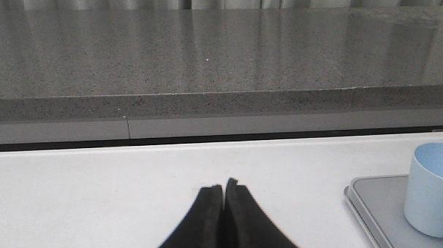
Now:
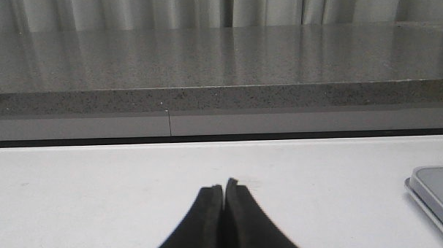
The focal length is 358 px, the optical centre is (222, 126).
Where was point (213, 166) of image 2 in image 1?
[172, 173]
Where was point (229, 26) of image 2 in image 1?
[188, 8]
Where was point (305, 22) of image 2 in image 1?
[264, 6]
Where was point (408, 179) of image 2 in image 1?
[346, 188]
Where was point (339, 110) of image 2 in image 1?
[291, 114]
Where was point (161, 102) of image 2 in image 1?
[118, 109]
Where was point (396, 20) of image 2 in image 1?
[351, 5]
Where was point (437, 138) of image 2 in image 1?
[377, 139]
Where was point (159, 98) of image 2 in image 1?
[117, 105]
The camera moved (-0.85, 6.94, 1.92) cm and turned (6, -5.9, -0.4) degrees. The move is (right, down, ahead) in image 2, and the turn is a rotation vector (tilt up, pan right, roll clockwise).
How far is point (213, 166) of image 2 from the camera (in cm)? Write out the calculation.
Same point in image 1: (172, 173)
Lens distortion: small
Corrected for the turn = (172, 173) rotated by (-6, 5.9, 0.4) degrees = (208, 211)
Parallax in y = 211 - 166 = 45 px
Pixels from centre = 211 - 126 = 85 px
Depth = (focal length × move down - pixels from centre × move ahead) / parallax = (358 × 6.94 - 85 × 1.92) / 45 = (2484.52 - 163.2) / 45 = 2321.32 / 45 = 51.6 cm
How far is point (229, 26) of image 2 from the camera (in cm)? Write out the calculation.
Same point in image 1: (188, 8)
Lens distortion: small
Corrected for the turn = (188, 8) rotated by (-6, 5.9, 0.4) degrees = (226, 49)
Parallax in y = 49 - 26 = 23 px
Pixels from centre = 49 - 126 = -77 px
Depth = (focal length × move down - pixels from centre × move ahead) / parallax = (358 × 6.94 - (-77) × 1.92) / 23 = (2484.52 - (-147.84)) / 23 = 2632.36 / 23 = 114.5 cm
